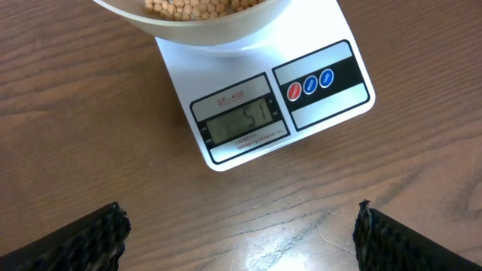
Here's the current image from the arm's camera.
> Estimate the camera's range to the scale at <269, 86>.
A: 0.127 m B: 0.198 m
B
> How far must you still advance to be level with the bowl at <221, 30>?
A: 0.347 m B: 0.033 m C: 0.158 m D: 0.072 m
D
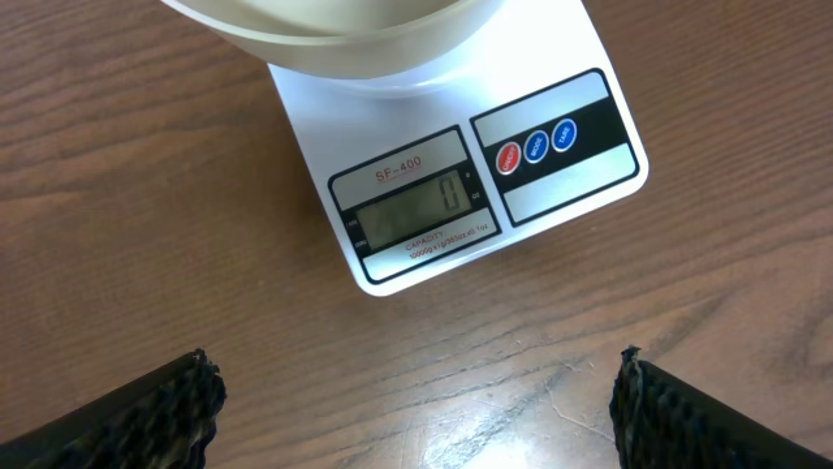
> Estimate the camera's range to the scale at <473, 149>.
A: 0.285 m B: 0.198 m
B
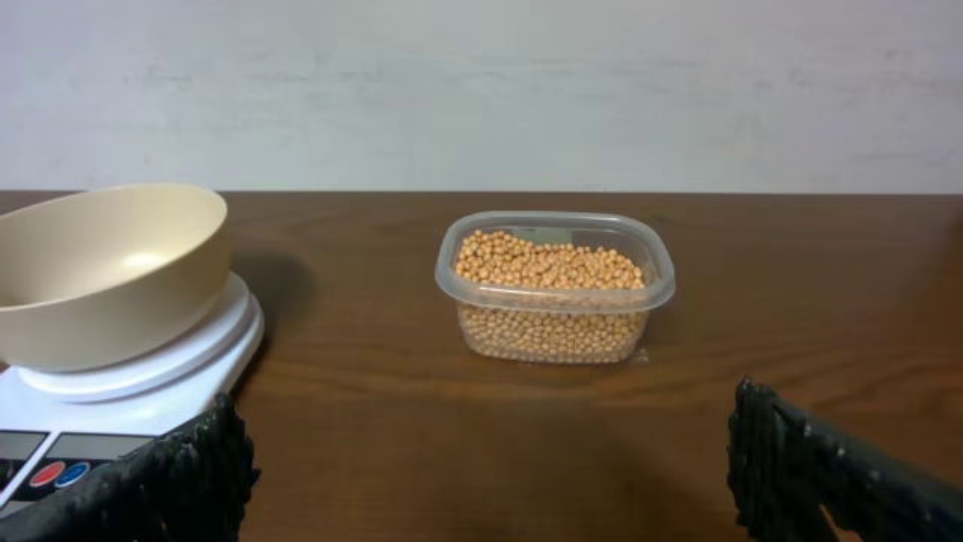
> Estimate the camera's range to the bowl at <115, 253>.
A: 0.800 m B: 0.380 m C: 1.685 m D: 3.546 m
B
